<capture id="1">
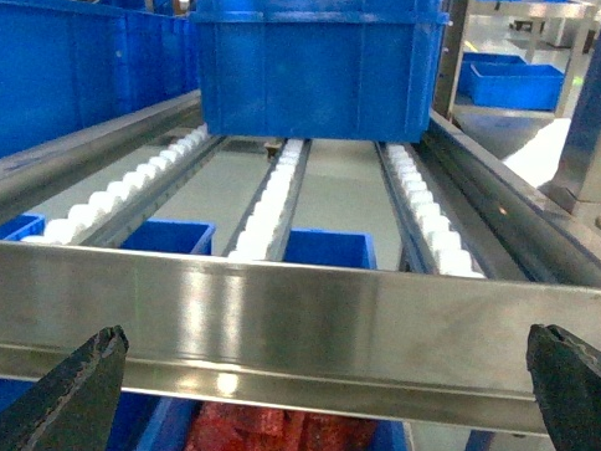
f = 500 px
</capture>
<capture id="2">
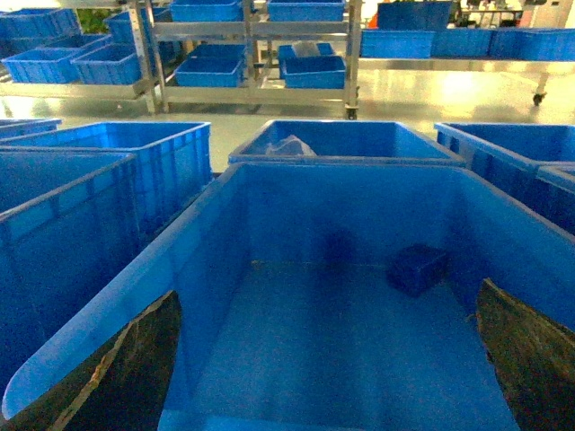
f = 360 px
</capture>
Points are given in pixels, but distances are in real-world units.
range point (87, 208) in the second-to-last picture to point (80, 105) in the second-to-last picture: 30 cm
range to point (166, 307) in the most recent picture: 9 cm
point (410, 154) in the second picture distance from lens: 77 cm
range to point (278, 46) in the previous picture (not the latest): 68 cm
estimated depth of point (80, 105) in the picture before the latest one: 65 cm
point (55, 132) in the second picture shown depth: 81 cm
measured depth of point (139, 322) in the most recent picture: 8 cm
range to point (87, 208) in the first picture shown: 41 cm
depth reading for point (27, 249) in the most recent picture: 34 cm
